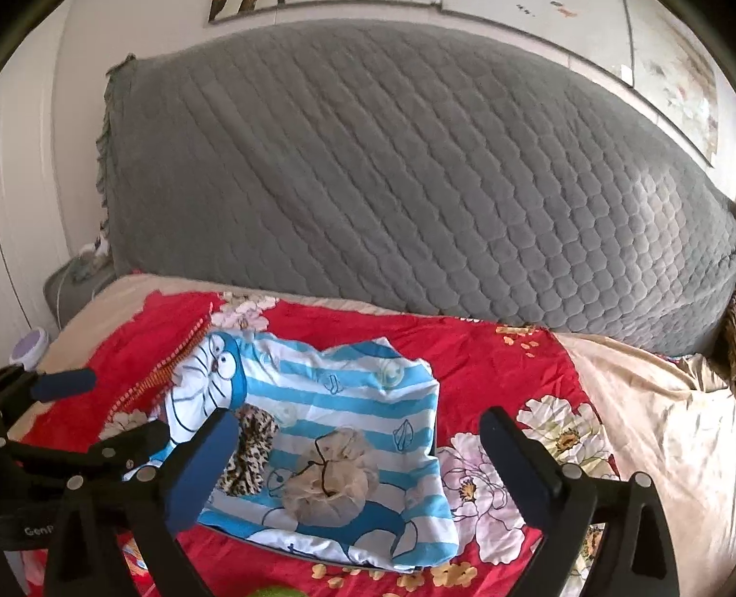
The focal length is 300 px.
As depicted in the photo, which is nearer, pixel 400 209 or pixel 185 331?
pixel 185 331

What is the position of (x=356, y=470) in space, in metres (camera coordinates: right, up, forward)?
(-0.009, -0.148, 0.224)

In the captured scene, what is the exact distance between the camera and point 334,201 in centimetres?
50.4

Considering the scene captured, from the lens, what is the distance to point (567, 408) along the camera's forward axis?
0.32 meters

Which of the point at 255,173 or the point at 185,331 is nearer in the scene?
the point at 185,331

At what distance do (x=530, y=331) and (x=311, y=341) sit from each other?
0.37 meters

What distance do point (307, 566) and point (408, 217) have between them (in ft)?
1.71

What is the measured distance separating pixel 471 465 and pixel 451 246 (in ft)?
1.22

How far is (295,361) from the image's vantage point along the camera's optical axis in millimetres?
351

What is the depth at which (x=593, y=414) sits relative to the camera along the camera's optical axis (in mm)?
299

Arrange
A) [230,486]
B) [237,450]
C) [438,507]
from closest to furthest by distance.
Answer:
[438,507], [230,486], [237,450]

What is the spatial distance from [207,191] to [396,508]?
613mm

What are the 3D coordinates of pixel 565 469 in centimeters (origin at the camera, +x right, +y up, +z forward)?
(5.8, -4.8, 6.1)

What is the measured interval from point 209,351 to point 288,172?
0.34m

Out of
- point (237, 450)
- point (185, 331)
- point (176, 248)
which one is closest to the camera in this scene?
point (237, 450)

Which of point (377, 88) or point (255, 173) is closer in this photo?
point (377, 88)

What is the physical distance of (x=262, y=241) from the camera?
54.4cm

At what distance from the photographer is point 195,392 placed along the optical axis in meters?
0.30

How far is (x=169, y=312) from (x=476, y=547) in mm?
565

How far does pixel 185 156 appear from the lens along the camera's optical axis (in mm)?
474

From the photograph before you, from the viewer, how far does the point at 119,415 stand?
0.27 m

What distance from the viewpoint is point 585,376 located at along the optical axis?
40.4 cm

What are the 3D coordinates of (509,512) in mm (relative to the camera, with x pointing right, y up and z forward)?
(148, -214, 217)
